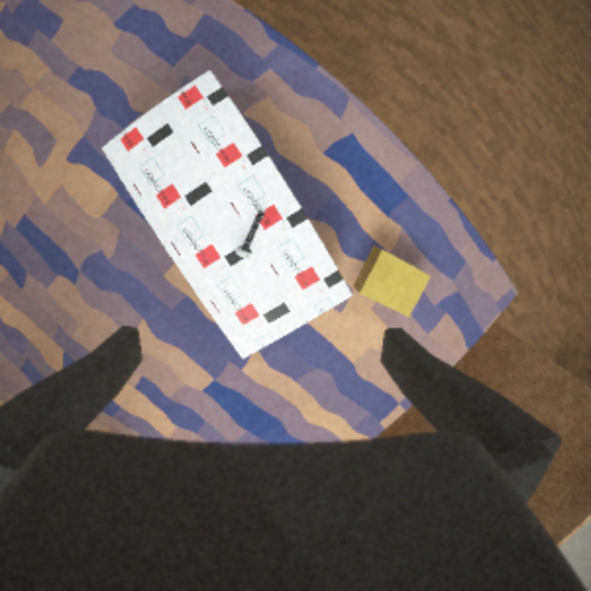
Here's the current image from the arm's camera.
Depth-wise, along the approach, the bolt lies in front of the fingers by 12 cm.
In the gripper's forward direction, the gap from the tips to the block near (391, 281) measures 17 cm.
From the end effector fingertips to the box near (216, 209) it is 14 cm.
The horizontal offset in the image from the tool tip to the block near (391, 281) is 12 cm to the right.
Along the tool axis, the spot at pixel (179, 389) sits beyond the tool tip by 20 cm.
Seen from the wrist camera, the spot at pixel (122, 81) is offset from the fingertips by 14 cm to the left.
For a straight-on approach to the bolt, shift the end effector 1 cm to the left and 3 cm up.
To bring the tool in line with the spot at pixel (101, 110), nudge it left.
